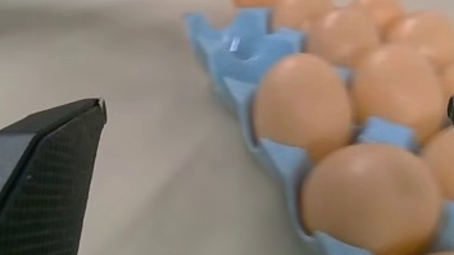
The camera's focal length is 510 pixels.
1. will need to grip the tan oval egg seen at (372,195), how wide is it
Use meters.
0.044 m
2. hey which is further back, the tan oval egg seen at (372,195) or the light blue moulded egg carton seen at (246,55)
the light blue moulded egg carton
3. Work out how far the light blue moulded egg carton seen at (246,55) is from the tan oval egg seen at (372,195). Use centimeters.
13.8 cm
